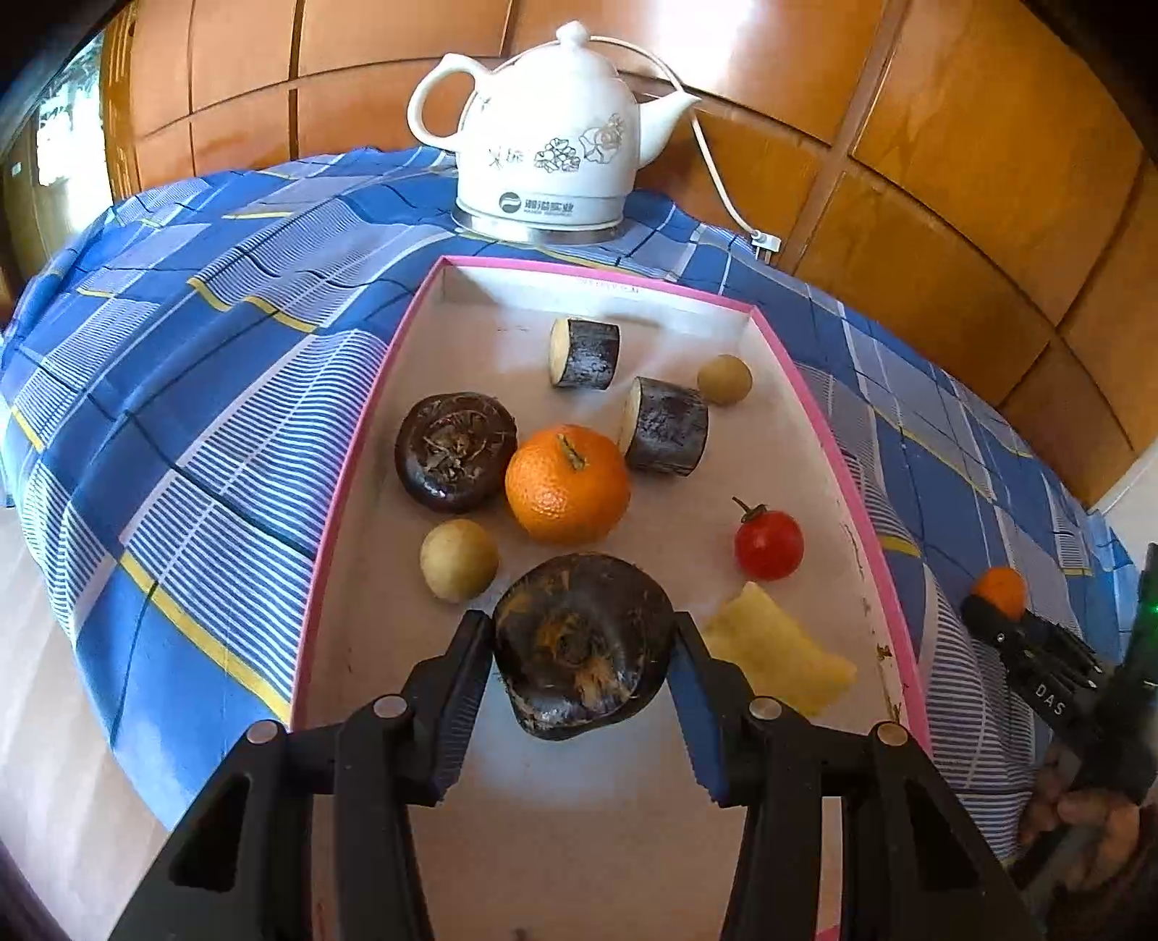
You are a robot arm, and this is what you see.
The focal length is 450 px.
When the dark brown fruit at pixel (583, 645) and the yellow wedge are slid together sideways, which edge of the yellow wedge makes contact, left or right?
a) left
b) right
a
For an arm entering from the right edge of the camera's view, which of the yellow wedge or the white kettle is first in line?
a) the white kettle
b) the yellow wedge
b
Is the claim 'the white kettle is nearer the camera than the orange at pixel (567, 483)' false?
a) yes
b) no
a
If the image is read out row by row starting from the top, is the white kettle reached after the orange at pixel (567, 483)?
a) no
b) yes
a
